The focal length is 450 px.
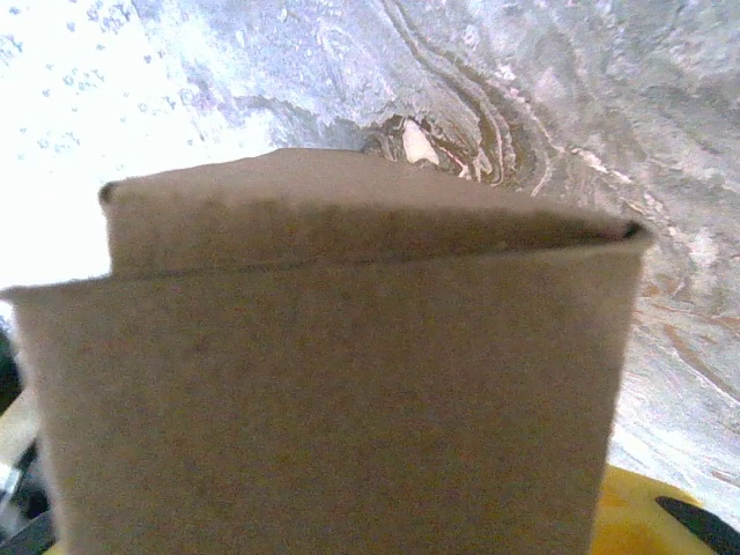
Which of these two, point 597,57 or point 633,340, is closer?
point 597,57

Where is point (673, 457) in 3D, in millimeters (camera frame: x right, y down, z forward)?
(95, 57, 141)

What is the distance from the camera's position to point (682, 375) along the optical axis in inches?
4.79

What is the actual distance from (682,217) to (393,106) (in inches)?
4.38

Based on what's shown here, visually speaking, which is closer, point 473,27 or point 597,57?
point 597,57

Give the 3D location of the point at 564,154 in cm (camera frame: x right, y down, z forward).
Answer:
(5.1, -3.3, 11.8)

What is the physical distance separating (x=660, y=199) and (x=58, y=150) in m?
0.690

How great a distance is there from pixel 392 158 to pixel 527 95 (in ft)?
0.280

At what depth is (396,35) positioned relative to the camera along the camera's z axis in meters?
0.153

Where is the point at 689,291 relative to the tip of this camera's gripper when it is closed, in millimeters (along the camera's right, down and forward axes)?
(75, -32, 14)

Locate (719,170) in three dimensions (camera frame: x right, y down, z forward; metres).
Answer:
(0.069, -0.021, 0.089)

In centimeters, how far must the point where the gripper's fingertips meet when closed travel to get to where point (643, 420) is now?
10.1

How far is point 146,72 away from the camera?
23.86 inches

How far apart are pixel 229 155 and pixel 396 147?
0.372 metres

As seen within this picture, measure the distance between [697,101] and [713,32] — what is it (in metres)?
0.012

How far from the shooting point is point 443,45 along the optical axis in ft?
0.448

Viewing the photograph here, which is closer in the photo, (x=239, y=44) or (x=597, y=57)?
(x=597, y=57)

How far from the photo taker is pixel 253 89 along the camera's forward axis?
0.314 m

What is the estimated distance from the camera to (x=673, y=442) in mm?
137

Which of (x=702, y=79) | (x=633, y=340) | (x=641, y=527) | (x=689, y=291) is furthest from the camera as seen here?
(x=633, y=340)

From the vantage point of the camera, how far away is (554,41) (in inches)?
4.13

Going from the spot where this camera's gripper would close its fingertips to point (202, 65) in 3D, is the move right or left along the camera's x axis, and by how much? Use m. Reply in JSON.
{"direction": "left", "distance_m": 0.152}

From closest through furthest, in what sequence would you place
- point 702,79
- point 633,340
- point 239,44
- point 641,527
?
1. point 641,527
2. point 702,79
3. point 633,340
4. point 239,44

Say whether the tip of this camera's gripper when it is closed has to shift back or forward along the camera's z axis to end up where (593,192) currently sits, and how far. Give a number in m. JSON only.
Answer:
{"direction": "forward", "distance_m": 0.023}

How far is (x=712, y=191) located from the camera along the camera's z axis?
0.301ft

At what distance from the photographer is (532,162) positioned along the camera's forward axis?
0.425 feet

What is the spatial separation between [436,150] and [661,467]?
0.435ft
